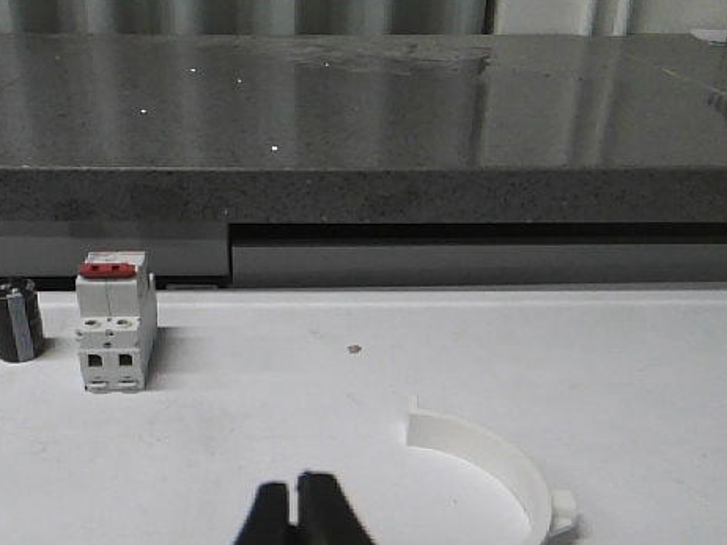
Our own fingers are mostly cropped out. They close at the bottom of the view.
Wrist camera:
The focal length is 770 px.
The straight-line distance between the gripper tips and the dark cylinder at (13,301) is 40.1cm.
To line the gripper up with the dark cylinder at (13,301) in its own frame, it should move 17.5cm to the left and 8.2cm down.
